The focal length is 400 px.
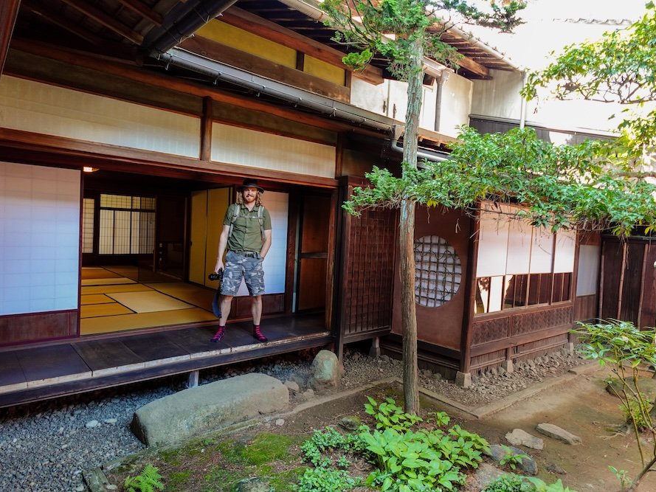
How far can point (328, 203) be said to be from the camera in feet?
25.2

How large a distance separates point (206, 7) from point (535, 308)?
706cm

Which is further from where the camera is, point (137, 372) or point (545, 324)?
point (545, 324)

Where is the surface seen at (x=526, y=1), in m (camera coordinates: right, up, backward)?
(1.82, 2.25, -3.66)

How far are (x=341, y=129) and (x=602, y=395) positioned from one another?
5741 mm

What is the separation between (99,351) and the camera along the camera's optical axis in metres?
4.47

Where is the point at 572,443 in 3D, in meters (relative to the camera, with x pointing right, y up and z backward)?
(2.75, -2.23, -4.50)

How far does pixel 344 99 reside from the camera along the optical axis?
6.09m

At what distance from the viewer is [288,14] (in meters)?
5.02

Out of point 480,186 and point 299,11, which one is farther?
point 299,11

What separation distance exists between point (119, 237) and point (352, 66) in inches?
376

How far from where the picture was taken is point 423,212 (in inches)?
256

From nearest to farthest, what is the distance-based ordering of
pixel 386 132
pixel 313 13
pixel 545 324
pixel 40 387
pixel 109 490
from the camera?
1. pixel 109 490
2. pixel 40 387
3. pixel 313 13
4. pixel 386 132
5. pixel 545 324

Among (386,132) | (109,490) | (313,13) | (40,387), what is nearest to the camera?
(109,490)

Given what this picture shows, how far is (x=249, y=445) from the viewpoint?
3669 millimetres

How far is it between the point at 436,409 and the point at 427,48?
425 cm

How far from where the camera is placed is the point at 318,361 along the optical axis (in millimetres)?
5511

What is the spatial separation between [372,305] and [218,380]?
2891 millimetres

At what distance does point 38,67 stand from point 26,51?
156 millimetres

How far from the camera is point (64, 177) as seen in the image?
185 inches

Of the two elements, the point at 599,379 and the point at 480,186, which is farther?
the point at 599,379

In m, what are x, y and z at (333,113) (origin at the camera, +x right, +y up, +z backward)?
(0.06, 1.70, -5.09)

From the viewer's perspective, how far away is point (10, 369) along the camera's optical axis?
147 inches
